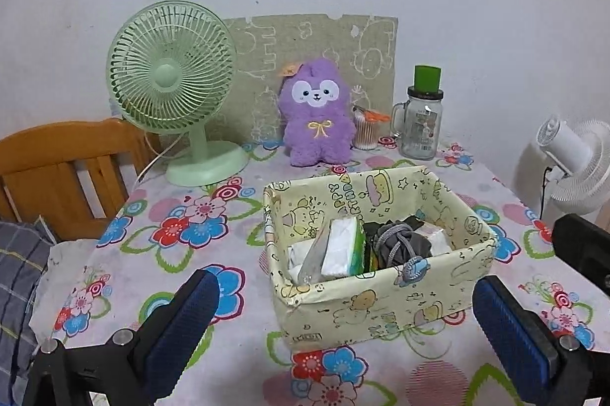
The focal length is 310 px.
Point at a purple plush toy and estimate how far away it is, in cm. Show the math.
Location: (315, 114)
Endpoints: (283, 117), (350, 108)
Size in the image = sqrt((350 - 283)^2 + (117 - 108)^2) = 68 px
True size: about 13.4 cm
Depth = focal length * true size / size in the image = 310 * 13.4 / 68 = 61.1 cm
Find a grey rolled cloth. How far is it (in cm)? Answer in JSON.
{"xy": [399, 236], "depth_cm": 28.3}
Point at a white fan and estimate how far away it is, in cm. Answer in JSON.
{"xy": [585, 162], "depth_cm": 63.1}
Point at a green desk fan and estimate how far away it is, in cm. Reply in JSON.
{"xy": [175, 87], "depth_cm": 38.3}
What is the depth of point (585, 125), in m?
0.681
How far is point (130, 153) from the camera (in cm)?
59.3
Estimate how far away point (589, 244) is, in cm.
8.2
